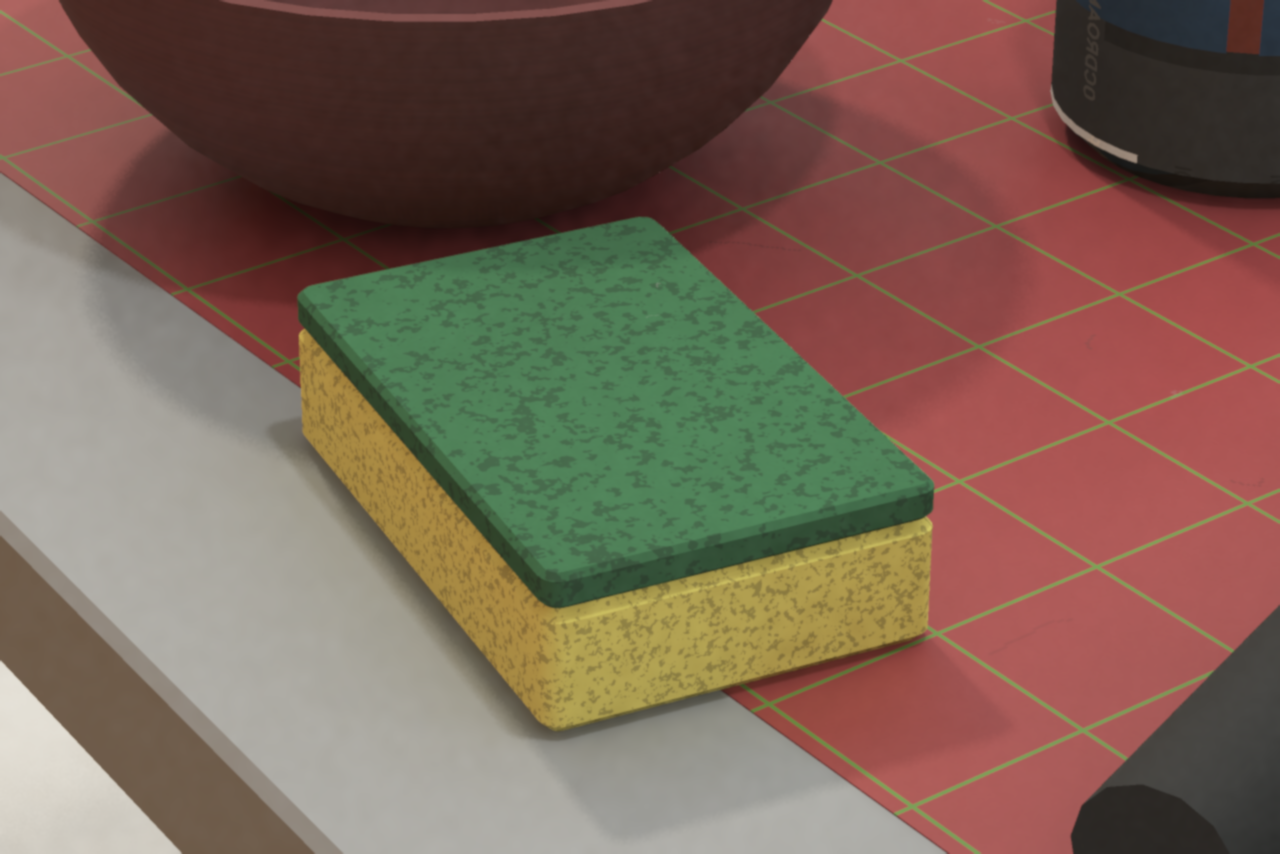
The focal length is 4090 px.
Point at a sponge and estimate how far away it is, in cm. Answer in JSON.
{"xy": [613, 470], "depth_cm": 60.1}
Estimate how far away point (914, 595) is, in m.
0.61
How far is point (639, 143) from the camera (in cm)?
69.9
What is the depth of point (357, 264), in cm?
71.8
